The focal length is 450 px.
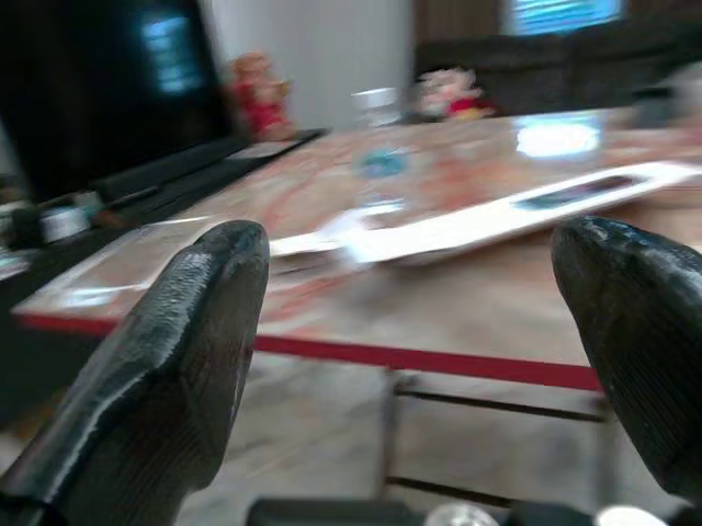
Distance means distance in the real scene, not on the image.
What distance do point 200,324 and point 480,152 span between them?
73.8 cm

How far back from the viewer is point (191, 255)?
76 mm

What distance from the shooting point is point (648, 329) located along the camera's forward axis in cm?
6.9

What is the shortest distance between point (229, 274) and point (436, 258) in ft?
0.91

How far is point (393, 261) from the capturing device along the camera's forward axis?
32.9 centimetres

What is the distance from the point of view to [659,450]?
0.229 feet

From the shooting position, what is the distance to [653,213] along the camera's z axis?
396 mm

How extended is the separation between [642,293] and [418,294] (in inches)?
10.82

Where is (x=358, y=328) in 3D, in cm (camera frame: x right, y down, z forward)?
(0.8, 4.9, 31.4)

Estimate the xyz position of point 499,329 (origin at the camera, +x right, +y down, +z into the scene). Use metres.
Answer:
(0.100, 0.046, 0.290)

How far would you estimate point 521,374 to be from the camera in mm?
264

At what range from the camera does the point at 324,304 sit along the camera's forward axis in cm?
35.0

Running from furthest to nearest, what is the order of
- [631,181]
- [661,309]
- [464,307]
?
[631,181], [464,307], [661,309]

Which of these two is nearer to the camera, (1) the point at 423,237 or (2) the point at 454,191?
(1) the point at 423,237

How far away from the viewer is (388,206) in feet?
1.72

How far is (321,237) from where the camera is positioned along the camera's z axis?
44.7 cm

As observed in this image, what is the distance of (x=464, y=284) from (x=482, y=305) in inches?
1.28

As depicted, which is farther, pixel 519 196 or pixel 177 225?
pixel 177 225

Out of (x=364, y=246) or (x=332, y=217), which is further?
(x=332, y=217)

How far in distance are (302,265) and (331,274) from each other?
0.122ft

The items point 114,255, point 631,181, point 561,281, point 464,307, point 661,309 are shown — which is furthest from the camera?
point 114,255

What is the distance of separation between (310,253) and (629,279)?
348mm

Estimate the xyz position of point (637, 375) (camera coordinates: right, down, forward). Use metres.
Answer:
(0.048, 0.019, 0.072)
